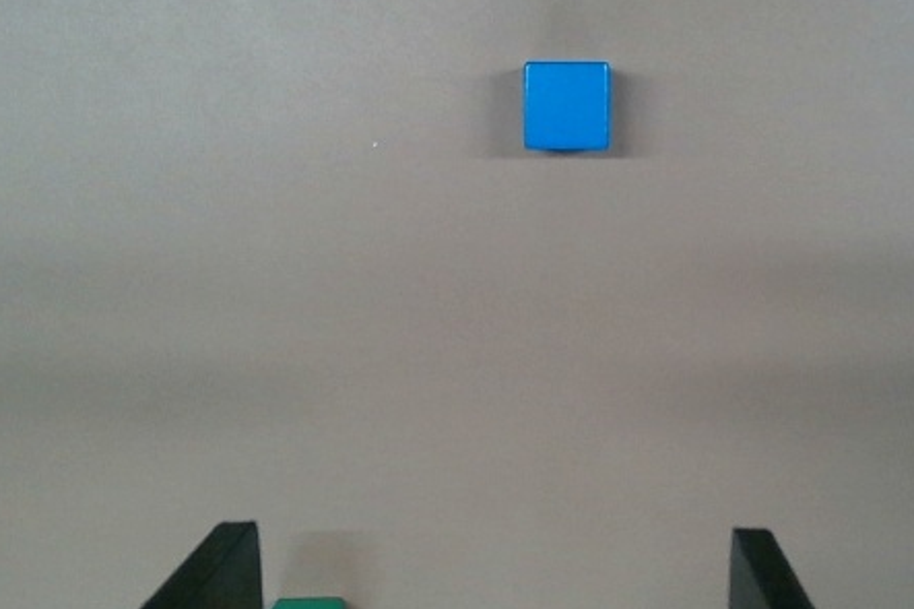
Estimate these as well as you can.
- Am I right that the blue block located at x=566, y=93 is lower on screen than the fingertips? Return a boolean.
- false
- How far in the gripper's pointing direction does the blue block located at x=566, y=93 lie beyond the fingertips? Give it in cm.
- 31.2 cm
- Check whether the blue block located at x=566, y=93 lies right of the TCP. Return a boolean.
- true
